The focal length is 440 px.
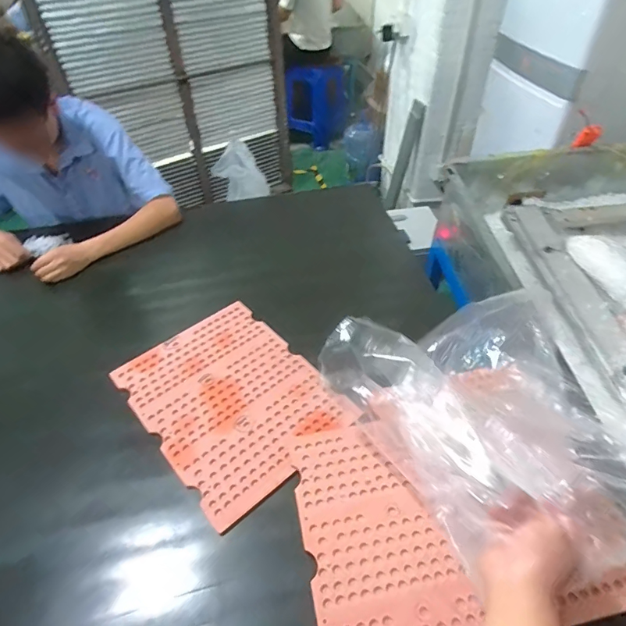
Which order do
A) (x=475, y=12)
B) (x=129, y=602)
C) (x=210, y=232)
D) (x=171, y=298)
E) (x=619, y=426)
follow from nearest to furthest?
(x=129, y=602) < (x=619, y=426) < (x=171, y=298) < (x=210, y=232) < (x=475, y=12)

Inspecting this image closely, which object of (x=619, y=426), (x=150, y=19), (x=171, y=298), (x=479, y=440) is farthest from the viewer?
(x=150, y=19)

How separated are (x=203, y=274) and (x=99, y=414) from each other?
392 millimetres

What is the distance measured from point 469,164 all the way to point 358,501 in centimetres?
86.0

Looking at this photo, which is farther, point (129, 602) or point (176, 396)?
point (176, 396)

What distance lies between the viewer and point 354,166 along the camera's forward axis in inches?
101.84

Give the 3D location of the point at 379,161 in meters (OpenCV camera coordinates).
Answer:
(0.361, -0.821, 2.352)

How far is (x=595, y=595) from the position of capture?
0.538 metres

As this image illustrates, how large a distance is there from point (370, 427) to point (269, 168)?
2.023m

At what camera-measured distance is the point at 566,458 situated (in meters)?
0.644

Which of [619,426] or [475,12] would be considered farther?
[475,12]

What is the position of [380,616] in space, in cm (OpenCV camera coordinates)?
(8.1, 36.5, 52.4)

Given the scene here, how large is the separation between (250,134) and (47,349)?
65.42 inches

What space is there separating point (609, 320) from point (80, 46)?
1942mm

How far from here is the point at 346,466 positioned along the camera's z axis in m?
0.655

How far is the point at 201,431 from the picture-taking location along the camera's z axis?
0.712 meters

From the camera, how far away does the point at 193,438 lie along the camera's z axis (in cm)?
70.3

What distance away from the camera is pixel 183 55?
1813mm

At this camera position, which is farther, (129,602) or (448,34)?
(448,34)

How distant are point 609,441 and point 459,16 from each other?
162.0cm

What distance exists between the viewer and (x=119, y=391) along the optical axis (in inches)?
30.30

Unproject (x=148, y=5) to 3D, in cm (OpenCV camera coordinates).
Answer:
(-68.0, -127.0, 179.9)

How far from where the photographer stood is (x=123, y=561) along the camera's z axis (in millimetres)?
583
